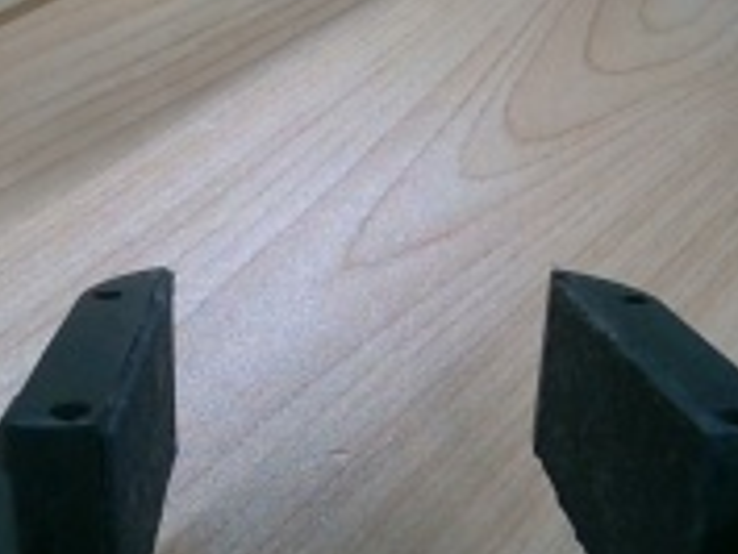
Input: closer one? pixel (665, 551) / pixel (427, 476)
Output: pixel (665, 551)
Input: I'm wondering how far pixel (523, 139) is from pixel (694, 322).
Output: 4.6 cm
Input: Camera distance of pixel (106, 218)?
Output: 14.4 cm
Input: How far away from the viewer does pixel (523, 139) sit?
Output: 17.2 cm
